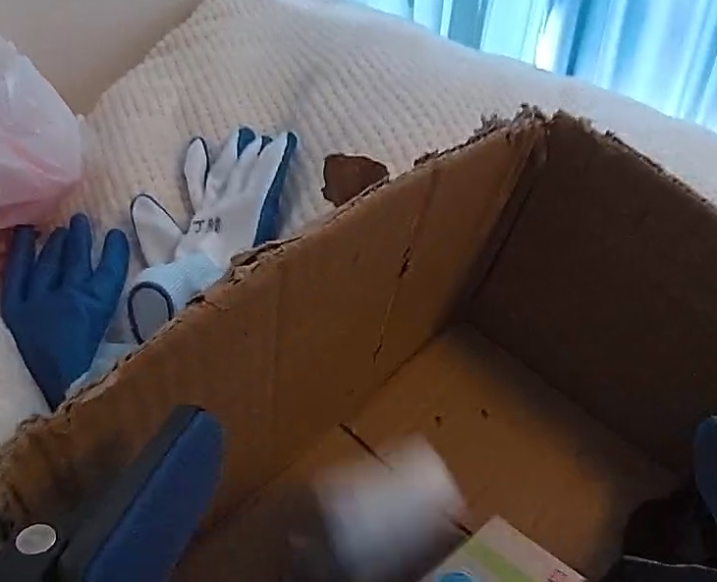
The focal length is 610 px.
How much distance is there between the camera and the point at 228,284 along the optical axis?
0.148m

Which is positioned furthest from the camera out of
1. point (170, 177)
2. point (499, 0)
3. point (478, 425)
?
point (499, 0)

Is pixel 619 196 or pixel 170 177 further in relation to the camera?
pixel 170 177

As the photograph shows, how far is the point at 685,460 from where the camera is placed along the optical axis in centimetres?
27.6

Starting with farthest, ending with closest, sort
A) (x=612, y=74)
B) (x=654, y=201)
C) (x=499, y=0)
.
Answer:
(x=612, y=74)
(x=499, y=0)
(x=654, y=201)

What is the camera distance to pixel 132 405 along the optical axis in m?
0.138

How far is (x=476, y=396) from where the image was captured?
0.307 m

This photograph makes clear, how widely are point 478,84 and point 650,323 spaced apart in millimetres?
310

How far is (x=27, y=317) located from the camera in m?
0.342

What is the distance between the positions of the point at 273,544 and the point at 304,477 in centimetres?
3.5

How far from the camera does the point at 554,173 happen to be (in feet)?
0.845

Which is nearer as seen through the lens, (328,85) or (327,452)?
(327,452)

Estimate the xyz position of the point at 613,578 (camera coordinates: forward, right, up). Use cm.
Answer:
(23.1, 10.8, -13.2)

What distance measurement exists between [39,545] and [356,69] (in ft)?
1.599

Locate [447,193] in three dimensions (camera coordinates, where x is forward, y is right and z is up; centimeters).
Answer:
(21.6, 3.2, 3.5)

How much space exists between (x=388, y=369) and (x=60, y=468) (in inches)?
7.46

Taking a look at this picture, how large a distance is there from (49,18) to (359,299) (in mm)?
467

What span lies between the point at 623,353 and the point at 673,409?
0.131ft

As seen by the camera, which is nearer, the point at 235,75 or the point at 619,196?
the point at 619,196

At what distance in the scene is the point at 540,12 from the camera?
1743 mm

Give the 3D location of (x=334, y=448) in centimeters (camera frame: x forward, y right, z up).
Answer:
(27.8, -1.3, -7.3)

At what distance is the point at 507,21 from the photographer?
1.575 m

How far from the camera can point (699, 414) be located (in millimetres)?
259
